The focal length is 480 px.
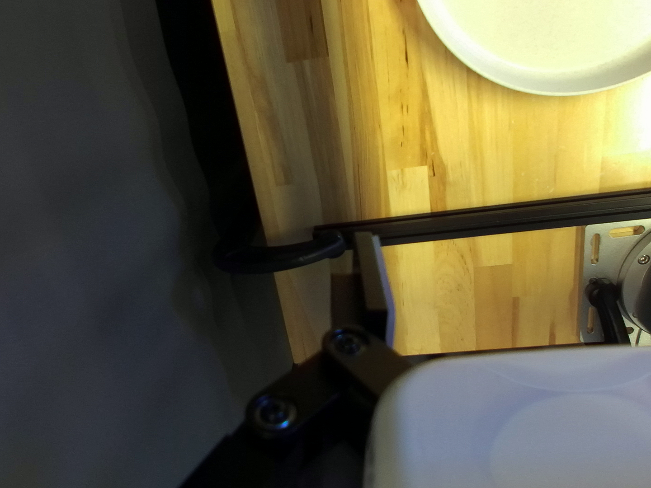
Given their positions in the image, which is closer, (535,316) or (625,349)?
(625,349)

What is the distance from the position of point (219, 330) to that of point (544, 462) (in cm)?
53.3

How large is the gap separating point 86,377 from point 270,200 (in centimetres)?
20.8

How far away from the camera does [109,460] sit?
1.210ft

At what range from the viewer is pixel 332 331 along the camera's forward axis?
10.6 centimetres

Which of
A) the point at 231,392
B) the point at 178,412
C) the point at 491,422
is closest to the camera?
the point at 491,422

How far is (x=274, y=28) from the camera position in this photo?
37.9 cm

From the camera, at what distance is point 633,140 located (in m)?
0.40

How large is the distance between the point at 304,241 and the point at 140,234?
0.492ft

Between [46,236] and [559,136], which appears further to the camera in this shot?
[559,136]

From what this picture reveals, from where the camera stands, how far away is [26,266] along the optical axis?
0.31 metres

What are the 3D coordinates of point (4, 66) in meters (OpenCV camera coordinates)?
(-0.207, -0.115, 0.310)

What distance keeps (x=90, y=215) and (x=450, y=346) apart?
0.36 m

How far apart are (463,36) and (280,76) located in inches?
5.66

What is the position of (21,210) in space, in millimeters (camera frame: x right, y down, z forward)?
(-199, -22, 313)

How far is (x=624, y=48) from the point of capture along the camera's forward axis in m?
0.36

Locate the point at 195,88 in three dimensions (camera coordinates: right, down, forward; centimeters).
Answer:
(-14.2, -16.9, 52.6)

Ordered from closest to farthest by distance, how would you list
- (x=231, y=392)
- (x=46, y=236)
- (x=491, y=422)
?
1. (x=491, y=422)
2. (x=46, y=236)
3. (x=231, y=392)

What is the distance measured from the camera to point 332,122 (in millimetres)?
408

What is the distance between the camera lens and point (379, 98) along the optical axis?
15.61 inches

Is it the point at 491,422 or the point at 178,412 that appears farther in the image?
the point at 178,412

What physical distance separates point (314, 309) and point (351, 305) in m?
0.37

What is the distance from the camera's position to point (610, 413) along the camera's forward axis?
69 millimetres
